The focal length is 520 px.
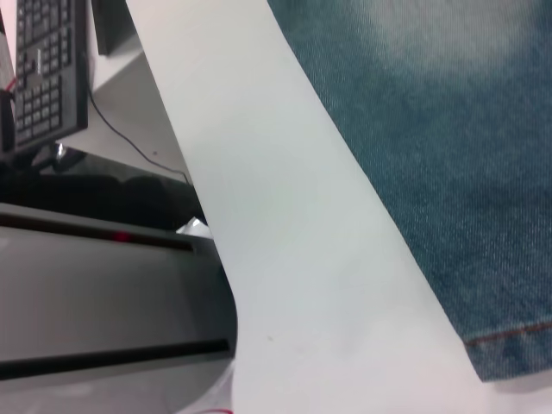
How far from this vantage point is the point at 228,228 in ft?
0.939

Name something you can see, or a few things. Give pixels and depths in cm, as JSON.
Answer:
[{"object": "keyboard", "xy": [43, 70], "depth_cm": 70.9}]

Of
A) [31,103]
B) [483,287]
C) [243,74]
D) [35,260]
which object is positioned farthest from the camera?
[31,103]

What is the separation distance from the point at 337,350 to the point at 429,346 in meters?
0.042

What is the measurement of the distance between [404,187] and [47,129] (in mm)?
586

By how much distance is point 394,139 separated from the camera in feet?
0.793

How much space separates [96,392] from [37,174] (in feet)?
2.174

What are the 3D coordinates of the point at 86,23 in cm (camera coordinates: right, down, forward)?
(-26.0, -24.7, 70.4)

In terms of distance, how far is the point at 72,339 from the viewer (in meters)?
0.486

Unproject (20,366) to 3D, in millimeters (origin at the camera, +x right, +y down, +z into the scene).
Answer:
(-213, 129, 429)

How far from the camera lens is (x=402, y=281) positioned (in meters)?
0.231

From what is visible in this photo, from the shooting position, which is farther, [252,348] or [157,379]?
[157,379]

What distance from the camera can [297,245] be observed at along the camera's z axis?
262mm

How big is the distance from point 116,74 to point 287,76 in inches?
17.73

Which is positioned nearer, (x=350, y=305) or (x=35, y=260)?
(x=350, y=305)

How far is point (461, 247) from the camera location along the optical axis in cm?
21.9

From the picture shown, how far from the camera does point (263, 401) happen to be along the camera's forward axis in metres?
0.259

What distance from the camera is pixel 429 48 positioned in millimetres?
241
